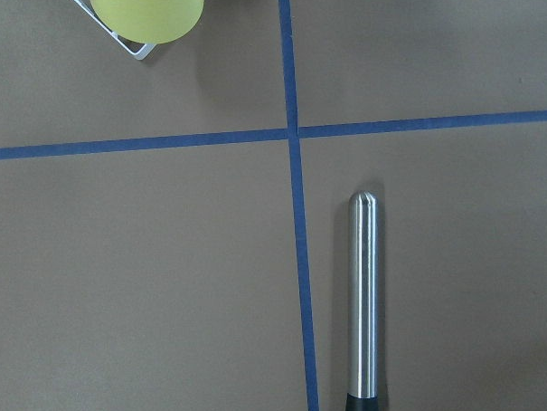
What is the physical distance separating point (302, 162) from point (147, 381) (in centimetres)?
23.6

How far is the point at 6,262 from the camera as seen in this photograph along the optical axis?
362 mm

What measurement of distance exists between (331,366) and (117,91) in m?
0.30

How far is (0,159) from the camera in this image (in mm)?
360

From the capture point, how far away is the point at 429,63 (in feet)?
1.21

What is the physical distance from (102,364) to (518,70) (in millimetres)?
449

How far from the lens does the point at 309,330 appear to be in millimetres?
372

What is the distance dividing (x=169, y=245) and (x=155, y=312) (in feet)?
0.20

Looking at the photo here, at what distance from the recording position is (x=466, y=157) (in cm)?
37.3

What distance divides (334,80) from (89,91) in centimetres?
21.2

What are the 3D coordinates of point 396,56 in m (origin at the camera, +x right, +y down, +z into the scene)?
(0.107, -0.130, 0.369)

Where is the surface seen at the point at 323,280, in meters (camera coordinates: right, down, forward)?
(0.044, 0.066, 0.371)

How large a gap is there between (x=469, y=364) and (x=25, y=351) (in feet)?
1.29

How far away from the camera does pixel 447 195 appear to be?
1.224 ft

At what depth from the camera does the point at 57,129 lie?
36.1cm

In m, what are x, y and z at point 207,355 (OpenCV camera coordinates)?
(-0.058, 0.132, 0.369)

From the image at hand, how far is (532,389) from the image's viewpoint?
14.93 inches

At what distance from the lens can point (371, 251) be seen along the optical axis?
356mm
